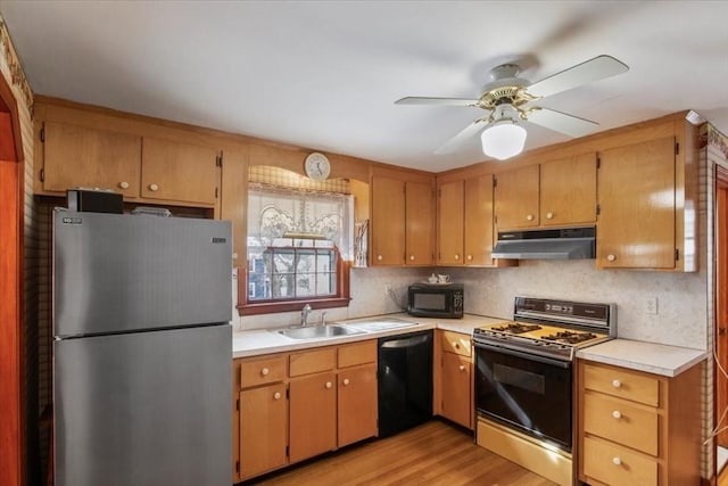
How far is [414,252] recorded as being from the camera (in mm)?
3711

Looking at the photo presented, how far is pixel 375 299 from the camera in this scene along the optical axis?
3738 millimetres

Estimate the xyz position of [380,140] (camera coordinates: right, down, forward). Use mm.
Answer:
(122, -758, 2826)

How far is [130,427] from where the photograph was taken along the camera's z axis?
179cm

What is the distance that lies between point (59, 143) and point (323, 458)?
2.59 metres

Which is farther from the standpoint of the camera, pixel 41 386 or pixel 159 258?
pixel 41 386

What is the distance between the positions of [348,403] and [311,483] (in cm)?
55

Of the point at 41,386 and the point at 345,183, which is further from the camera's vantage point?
the point at 345,183

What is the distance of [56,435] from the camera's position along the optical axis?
5.42 ft

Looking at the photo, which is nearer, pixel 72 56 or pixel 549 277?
pixel 72 56

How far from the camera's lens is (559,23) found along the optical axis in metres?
1.40

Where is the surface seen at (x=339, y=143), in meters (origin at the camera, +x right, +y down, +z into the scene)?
(-0.19, -0.76, 2.92)

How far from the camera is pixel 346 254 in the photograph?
345 centimetres

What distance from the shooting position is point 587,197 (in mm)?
2709

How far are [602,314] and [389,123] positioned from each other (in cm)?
209

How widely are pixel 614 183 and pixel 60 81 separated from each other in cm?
327

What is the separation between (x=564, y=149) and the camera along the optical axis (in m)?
2.85

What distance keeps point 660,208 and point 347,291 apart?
2399 millimetres

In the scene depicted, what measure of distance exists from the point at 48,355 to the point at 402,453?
2385 millimetres

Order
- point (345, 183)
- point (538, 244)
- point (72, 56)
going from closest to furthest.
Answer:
point (72, 56)
point (538, 244)
point (345, 183)

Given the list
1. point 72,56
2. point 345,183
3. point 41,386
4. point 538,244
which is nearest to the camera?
point 72,56

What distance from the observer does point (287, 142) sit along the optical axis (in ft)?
9.46

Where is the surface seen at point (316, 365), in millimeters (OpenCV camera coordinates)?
(-328, 853, 2650)
